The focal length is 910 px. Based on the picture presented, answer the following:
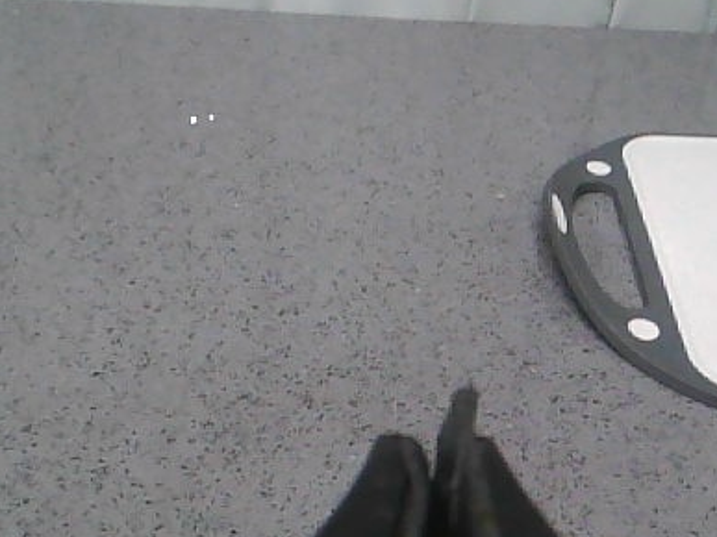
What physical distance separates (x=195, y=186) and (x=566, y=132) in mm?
236

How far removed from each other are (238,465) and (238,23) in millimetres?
426

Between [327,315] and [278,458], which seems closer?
[278,458]

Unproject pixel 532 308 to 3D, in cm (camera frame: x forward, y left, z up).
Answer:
(44.9, -8.7, -2.0)

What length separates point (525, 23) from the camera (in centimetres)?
71.6

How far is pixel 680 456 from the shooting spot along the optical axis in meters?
0.374

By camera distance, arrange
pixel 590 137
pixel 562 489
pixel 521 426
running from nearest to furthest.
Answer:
pixel 562 489 < pixel 521 426 < pixel 590 137

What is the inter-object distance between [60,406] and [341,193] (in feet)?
0.655

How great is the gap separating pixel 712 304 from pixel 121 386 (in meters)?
0.284

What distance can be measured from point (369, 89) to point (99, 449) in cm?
33.3

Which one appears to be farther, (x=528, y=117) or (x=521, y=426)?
(x=528, y=117)

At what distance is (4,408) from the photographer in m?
0.401

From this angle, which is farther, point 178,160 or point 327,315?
point 178,160

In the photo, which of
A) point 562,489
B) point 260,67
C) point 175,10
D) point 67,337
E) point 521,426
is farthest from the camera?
point 175,10

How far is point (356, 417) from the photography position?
15.48 inches

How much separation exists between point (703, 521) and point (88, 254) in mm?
323

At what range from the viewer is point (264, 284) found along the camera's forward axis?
463 millimetres

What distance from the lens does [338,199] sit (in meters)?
0.523

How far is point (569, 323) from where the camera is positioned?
1.444ft

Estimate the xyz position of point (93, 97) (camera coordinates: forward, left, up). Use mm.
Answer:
(612, 169, 110)

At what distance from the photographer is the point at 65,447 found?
383mm

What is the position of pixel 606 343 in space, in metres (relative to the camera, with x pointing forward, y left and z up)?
(0.428, -0.120, -0.036)

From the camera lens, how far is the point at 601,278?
463mm
